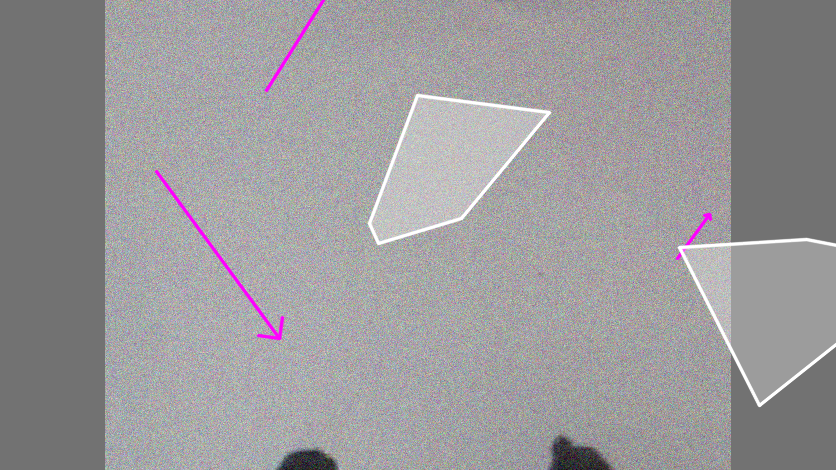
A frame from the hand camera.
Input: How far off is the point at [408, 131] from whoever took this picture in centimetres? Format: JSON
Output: {"value_cm": 43}
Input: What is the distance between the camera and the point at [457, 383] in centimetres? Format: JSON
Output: {"value_cm": 38}
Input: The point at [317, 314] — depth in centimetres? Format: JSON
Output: {"value_cm": 40}
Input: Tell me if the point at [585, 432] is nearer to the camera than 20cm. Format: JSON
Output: {"value": false}
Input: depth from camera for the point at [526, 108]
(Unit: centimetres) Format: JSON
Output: {"value_cm": 43}
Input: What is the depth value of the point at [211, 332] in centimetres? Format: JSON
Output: {"value_cm": 40}
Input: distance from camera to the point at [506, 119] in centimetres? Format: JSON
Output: {"value_cm": 43}
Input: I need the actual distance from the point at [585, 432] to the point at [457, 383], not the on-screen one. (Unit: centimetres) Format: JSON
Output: {"value_cm": 5}
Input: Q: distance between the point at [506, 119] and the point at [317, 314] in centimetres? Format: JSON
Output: {"value_cm": 12}
